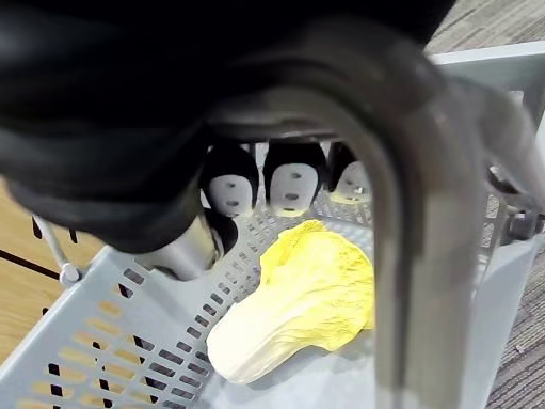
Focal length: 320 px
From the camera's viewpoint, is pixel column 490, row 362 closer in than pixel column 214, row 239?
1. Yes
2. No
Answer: 2.
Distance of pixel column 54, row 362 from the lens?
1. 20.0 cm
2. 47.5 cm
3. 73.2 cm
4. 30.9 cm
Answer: 1.
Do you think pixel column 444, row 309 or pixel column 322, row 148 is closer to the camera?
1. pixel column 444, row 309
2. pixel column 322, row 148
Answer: 1.
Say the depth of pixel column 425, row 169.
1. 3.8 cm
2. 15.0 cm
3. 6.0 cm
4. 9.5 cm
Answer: 3.
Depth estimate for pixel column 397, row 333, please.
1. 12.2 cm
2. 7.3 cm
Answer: 2.
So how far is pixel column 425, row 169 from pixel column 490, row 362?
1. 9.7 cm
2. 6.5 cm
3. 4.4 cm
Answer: 1.
